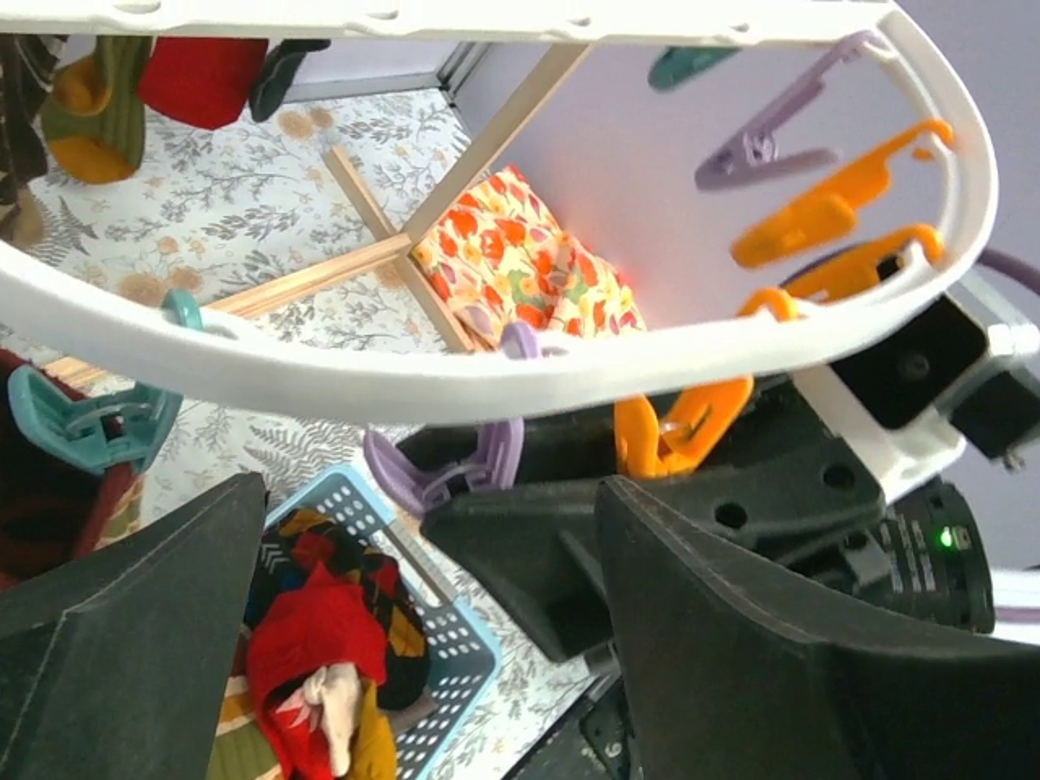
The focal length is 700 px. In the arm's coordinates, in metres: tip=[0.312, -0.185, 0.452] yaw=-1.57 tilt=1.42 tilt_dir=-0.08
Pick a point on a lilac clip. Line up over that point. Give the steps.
Lilac clip: pixel (418, 488)
Where the gripper would land: (108, 698)
Error right in the picture ≈ 0.010 m
Error up in the picture ≈ 0.009 m
Picture right, in the arm's axes = (cos(yaw), sin(yaw)) = (cos(-1.57), sin(-1.57)) = (0.001, -1.000)
Picture up, in the arm's axes = (-sin(yaw), cos(yaw)) = (1.000, 0.001)
Move = error right · picture right + error up · picture up = 0.010 · (0.001, -1.000) + 0.009 · (1.000, 0.001) = (0.009, -0.010) m
New position = tip + move = (0.312, -0.185) + (0.009, -0.010) = (0.321, -0.195) m
Length of the move = √(0.009² + (-0.010)²) = 0.013 m
Already lined up (within 0.02 m)? 0.013 < 0.02, so yes
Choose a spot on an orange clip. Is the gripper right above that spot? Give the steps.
Orange clip: pixel (816, 220)
Where the gripper would land: (108, 698)
Error right in the picture ≈ 0.122 m
Error up in the picture ≈ 0.106 m
Picture right, in the arm's axes = (cos(yaw), sin(yaw)) = (cos(-1.57), sin(-1.57)) = (0.001, -1.000)
Picture up, in the arm's axes = (-sin(yaw), cos(yaw)) = (1.000, 0.001)
Move = error right · picture right + error up · picture up = 0.122 · (0.001, -1.000) + 0.106 · (1.000, 0.001) = (0.106, -0.122) m
New position = tip + move = (0.312, -0.185) + (0.106, -0.122) = (0.418, -0.307) m
Length of the move = √(0.106² + (-0.122)²) = 0.162 m
Lined up (within 0.02 m)? 0.162 ≥ 0.02, so no
